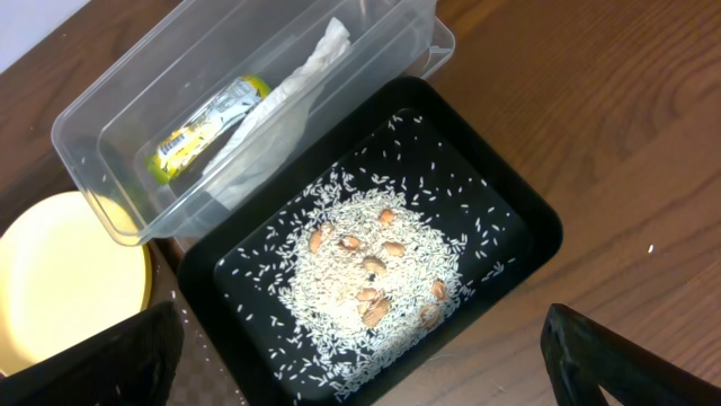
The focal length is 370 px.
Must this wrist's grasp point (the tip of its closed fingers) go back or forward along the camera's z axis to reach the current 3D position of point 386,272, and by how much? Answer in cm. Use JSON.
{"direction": "forward", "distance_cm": 21.9}

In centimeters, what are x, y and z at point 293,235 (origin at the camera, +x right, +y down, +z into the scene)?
(-5.9, 3.1, 33.7)

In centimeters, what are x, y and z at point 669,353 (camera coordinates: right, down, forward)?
(23.2, 11.3, 26.9)

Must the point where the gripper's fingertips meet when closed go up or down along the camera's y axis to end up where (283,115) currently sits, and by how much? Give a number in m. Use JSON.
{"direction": "up", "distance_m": 0.099}

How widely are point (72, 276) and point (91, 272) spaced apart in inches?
0.89

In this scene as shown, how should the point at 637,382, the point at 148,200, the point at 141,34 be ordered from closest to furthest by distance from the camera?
the point at 637,382 < the point at 148,200 < the point at 141,34

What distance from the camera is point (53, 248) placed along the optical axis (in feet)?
1.231

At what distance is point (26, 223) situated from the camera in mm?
372

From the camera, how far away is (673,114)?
11.84 inches

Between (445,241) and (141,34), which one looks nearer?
(445,241)

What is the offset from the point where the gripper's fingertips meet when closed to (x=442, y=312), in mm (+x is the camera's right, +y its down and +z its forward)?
(70, 57, 205)

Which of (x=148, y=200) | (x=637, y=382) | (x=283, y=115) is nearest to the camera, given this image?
(x=637, y=382)

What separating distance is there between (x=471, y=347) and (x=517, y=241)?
9.4 centimetres

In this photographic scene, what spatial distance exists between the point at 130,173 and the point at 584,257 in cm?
40.0

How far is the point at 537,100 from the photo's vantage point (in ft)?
1.058

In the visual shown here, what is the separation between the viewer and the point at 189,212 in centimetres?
27.9

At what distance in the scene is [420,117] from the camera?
33.7 centimetres

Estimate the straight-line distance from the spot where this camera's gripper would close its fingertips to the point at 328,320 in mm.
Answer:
233

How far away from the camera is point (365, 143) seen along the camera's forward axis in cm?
34.2

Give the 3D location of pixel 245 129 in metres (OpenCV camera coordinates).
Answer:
(-0.102, -0.066, 0.333)

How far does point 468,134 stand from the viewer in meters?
0.301

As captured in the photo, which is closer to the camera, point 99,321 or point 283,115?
point 283,115

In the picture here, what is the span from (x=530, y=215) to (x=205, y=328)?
0.931 feet

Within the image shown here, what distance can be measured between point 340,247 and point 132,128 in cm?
21.9

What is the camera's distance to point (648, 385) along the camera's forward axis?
0.062 metres

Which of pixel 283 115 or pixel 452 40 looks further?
pixel 452 40

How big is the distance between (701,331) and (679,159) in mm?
132
